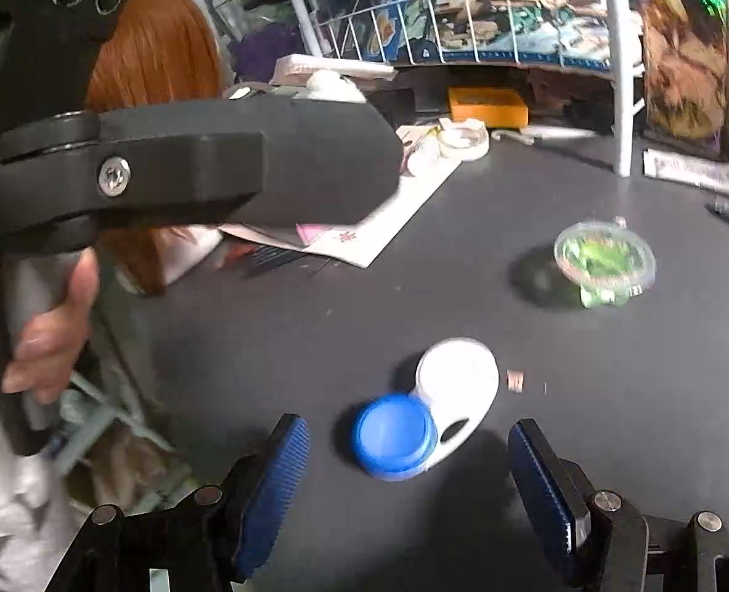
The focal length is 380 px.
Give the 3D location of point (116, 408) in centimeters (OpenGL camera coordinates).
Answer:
(-49.5, -20.5, -60.8)

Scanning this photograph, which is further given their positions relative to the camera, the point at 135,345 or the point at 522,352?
the point at 135,345

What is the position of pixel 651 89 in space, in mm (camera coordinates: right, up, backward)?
(232, 183, -215)

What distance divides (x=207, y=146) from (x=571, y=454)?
13.6 centimetres

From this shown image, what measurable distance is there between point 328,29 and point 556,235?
1.243 feet

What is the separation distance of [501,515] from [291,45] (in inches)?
21.90

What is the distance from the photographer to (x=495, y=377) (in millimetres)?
130

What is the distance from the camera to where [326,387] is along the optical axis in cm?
16.9

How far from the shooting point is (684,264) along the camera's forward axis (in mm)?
146

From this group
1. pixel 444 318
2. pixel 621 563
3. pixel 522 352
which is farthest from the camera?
pixel 444 318

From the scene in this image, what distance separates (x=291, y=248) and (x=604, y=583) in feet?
0.82

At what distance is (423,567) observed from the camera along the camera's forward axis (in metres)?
0.10

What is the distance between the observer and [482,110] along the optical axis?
0.975 feet

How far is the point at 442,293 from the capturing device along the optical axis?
18.7cm

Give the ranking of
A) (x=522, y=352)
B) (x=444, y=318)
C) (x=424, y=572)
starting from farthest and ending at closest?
(x=444, y=318) > (x=522, y=352) > (x=424, y=572)

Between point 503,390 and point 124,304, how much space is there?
0.34 m

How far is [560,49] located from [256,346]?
28.5cm

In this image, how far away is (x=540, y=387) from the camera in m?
0.13

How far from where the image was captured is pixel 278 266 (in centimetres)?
25.5

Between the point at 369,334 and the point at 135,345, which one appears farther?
the point at 135,345

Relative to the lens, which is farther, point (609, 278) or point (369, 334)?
point (369, 334)

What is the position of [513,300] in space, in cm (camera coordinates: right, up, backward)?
(7.0, -0.2, -16.9)

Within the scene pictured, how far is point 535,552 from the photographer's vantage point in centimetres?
9.1
